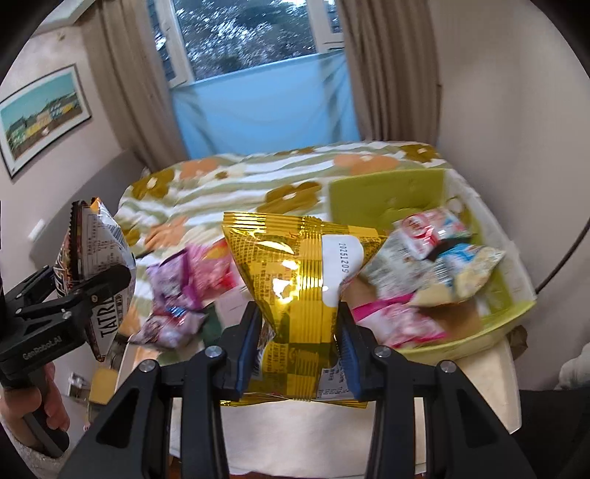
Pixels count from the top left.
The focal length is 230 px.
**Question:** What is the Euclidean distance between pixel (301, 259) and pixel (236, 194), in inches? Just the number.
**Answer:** 38.1

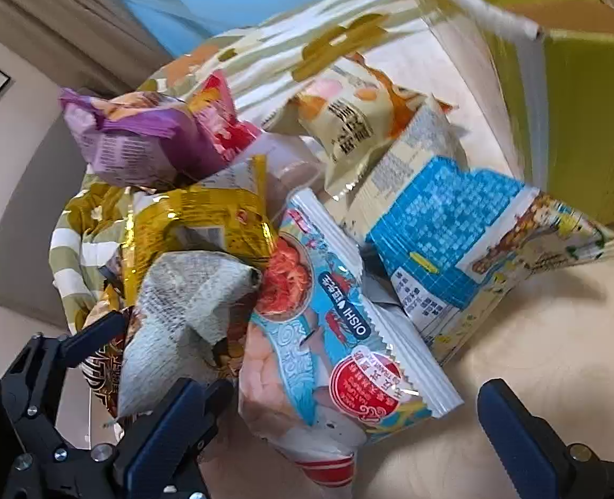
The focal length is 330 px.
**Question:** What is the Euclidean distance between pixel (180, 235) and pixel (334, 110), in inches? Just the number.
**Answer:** 5.0

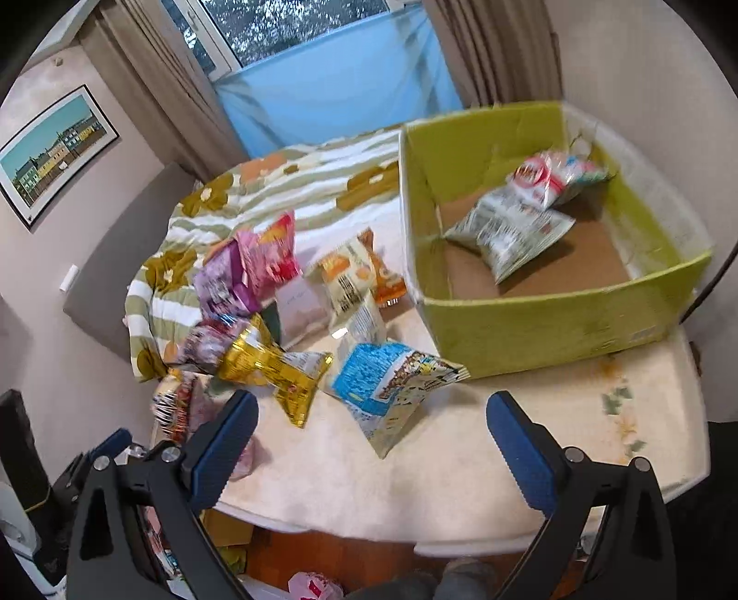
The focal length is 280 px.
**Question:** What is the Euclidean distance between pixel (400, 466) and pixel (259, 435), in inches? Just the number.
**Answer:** 6.8

